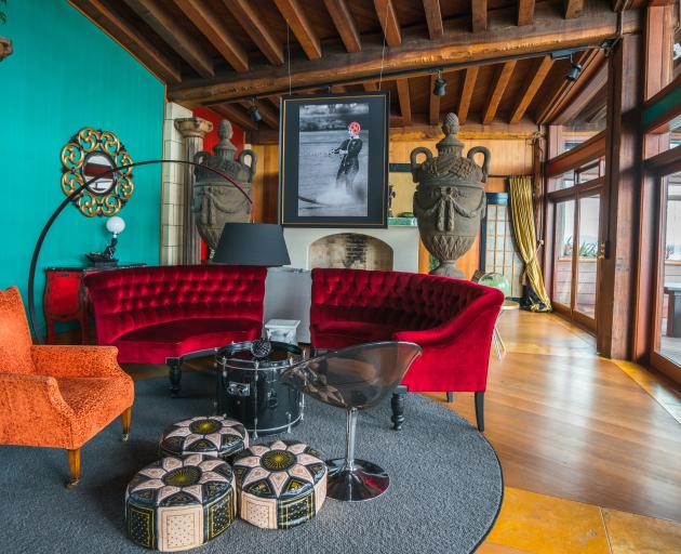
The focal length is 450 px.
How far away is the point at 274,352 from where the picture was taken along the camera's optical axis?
282cm

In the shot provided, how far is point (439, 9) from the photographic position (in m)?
4.29

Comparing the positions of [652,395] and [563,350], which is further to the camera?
[563,350]

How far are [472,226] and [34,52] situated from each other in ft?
13.9

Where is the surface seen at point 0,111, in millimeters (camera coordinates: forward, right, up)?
(3754, -2805, 1360)

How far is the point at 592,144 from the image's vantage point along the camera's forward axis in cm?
576

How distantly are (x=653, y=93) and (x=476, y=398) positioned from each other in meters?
3.33

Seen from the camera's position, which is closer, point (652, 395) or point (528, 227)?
point (652, 395)

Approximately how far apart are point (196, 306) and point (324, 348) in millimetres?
1189

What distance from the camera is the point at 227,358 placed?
2523 mm

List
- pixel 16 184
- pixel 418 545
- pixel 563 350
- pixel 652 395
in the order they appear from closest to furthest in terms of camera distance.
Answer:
pixel 418 545 < pixel 652 395 < pixel 16 184 < pixel 563 350

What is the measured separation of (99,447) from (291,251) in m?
3.93

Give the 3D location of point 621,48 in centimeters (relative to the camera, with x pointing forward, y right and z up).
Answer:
(429, 265, 216)

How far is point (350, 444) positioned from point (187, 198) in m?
5.28

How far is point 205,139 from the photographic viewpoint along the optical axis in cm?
709

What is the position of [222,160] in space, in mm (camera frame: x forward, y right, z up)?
(5238, -1363, 1338)

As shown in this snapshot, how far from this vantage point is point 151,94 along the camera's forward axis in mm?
5785

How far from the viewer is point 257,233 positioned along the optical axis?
7.76 feet

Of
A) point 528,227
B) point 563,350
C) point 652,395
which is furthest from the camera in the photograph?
point 528,227

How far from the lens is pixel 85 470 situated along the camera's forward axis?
2.11 metres

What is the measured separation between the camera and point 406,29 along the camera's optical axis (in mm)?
4859

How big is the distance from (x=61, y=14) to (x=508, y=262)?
7103mm

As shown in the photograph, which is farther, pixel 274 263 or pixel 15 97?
pixel 15 97
